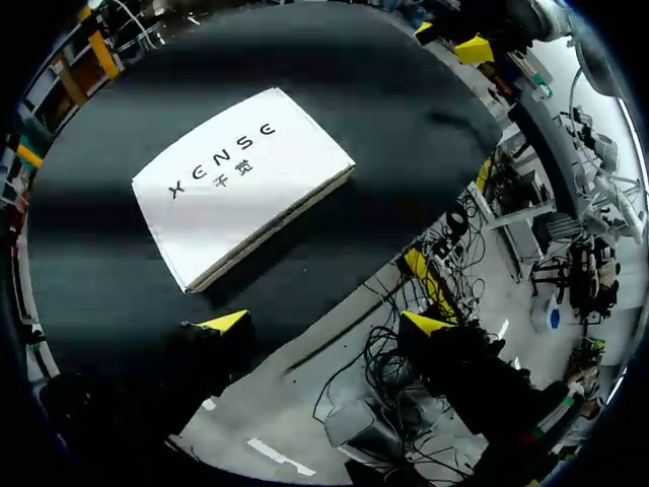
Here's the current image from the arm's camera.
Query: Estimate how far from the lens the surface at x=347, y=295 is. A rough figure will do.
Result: approx. 217 mm
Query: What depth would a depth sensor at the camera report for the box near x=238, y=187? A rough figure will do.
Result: approx. 172 mm
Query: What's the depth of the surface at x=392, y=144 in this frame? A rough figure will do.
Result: approx. 263 mm
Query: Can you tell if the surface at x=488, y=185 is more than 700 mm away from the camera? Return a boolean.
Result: true
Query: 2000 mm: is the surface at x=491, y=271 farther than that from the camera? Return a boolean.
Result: false
